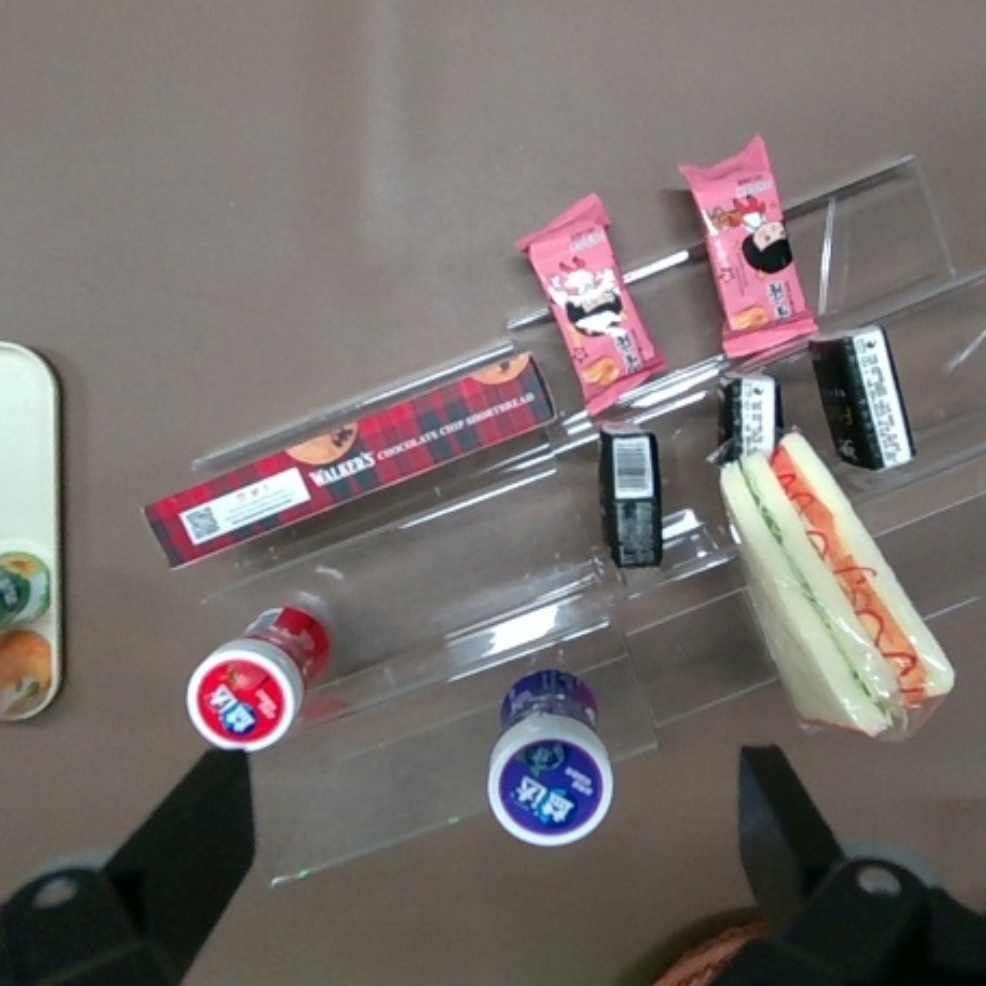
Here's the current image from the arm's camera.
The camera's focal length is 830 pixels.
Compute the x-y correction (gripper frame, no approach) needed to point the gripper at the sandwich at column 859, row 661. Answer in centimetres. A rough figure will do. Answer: right 14 centimetres, down 5 centimetres
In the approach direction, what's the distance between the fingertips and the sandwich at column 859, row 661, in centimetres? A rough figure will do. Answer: about 19 centimetres
